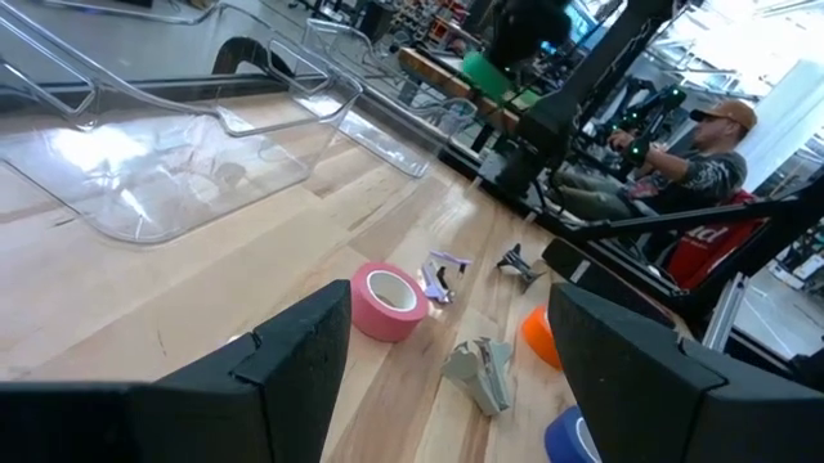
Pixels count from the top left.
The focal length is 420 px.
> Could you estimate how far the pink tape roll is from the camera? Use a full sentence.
The pink tape roll is at a depth of 32.4 cm.
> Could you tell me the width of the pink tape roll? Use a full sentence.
Width-wise, the pink tape roll comes in at 5.9 cm.
